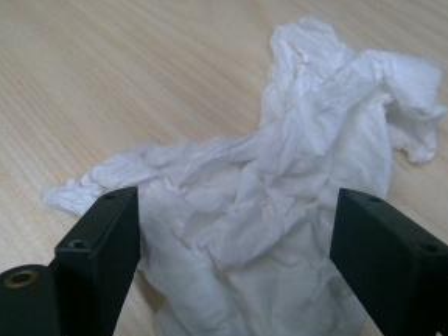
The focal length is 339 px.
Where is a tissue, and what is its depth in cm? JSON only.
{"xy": [263, 209], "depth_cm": 10.9}
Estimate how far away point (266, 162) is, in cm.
11.1
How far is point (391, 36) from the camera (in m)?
0.134
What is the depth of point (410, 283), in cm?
6.1
